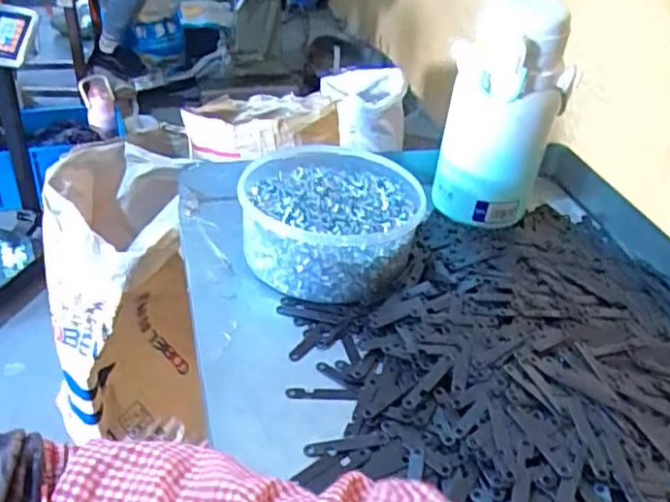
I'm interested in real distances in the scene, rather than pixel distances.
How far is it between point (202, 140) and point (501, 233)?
0.938 meters

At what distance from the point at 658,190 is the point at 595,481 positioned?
1276mm

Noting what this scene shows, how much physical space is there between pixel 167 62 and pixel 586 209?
219.0 centimetres

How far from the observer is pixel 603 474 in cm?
38.0

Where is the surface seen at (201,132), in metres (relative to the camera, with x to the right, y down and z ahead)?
(-0.286, -0.253, 1.380)

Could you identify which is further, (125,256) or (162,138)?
(162,138)

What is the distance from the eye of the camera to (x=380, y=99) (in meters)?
2.360

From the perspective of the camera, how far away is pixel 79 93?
86.46 inches

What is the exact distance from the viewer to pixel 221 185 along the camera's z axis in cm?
60.8

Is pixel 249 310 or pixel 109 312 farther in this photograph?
pixel 109 312

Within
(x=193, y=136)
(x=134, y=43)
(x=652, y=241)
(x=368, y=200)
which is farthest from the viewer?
(x=134, y=43)

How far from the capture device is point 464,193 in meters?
0.617

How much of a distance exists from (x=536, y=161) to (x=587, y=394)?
0.253m

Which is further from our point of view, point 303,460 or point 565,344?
point 565,344

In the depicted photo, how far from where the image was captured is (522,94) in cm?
54.8

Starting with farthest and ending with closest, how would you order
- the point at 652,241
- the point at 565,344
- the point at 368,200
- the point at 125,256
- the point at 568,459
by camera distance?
the point at 125,256 → the point at 652,241 → the point at 368,200 → the point at 565,344 → the point at 568,459

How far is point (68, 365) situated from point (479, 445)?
34.85 inches

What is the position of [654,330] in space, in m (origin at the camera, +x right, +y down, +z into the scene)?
(0.236, 0.059, 0.501)

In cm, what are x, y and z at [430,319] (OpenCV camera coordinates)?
(6.9, 5.0, 47.9)

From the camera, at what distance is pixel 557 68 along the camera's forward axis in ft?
1.794

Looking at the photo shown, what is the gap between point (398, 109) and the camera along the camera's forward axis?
90.20 inches

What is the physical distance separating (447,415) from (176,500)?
19.2 cm

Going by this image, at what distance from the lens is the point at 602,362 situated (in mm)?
463
